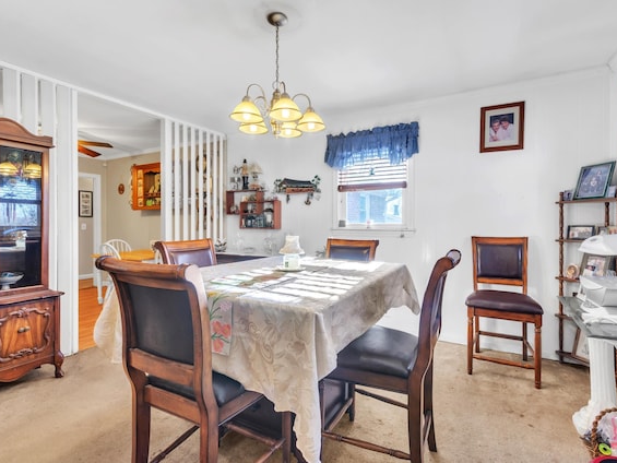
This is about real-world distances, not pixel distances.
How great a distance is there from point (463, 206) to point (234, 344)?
2.63 meters

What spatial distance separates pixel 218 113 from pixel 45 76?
1.50 metres

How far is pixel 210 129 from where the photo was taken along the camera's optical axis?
439cm

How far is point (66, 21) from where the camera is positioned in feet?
6.74

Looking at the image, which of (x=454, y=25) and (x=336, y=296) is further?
(x=454, y=25)

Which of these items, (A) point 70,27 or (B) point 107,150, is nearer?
(A) point 70,27

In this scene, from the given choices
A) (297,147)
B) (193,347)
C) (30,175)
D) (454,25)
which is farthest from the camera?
(297,147)

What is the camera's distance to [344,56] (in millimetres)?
2441

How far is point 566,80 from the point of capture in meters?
2.72

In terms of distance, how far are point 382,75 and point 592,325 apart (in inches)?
87.9

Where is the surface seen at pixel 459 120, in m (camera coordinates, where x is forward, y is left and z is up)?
(3.15, -1.41, 1.04)

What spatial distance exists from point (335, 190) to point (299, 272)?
6.51 ft

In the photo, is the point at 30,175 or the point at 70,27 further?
the point at 30,175

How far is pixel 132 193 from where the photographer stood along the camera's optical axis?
5680 millimetres

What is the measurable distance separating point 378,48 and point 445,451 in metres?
2.46

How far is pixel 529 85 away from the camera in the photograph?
9.35ft

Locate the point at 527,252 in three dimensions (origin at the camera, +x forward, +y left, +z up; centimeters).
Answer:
(287, -188, -18)

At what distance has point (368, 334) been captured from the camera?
5.56 ft

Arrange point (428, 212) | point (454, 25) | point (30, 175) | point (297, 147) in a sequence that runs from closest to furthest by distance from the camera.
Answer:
point (454, 25) → point (30, 175) → point (428, 212) → point (297, 147)

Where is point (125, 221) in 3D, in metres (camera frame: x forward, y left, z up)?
(5.95, 3.18, 0.18)

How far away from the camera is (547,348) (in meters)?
2.85

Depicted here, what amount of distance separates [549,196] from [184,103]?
11.4ft

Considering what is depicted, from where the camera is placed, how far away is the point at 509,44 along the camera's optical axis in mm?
2249
